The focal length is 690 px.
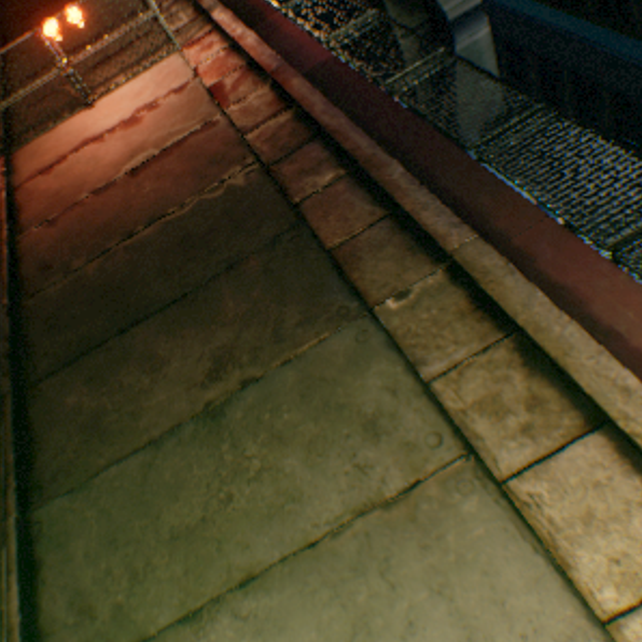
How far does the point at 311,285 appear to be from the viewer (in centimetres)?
872

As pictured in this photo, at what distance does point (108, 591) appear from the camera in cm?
714

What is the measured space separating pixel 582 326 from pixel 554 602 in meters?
2.64

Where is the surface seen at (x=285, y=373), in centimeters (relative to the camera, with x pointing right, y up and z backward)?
(-45, -55, -802)

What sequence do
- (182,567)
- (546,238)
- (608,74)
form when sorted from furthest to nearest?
1. (608,74)
2. (546,238)
3. (182,567)

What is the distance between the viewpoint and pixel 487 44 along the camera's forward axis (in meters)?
25.4

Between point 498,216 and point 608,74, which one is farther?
point 608,74

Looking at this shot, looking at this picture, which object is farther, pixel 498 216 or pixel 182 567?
pixel 498 216

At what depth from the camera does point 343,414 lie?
744 centimetres

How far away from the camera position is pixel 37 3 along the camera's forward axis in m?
22.5

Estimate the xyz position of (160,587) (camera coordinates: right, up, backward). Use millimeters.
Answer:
(-1598, -2508, -6972)

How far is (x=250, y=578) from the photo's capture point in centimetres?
673

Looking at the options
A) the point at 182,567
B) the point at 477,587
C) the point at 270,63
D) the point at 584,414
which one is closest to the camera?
the point at 477,587

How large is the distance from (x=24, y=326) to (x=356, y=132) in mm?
5917

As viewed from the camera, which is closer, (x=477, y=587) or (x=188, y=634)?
(x=477, y=587)

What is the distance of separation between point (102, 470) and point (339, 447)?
2.89 m

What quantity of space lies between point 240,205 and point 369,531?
17.6ft

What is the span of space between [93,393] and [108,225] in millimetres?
3567

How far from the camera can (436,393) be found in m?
7.17

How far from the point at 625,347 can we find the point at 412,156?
4.04 m

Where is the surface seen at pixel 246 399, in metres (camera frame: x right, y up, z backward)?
(-0.89, -0.84, -8.00)

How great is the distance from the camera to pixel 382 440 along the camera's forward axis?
7.12 meters

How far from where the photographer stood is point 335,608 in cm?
633
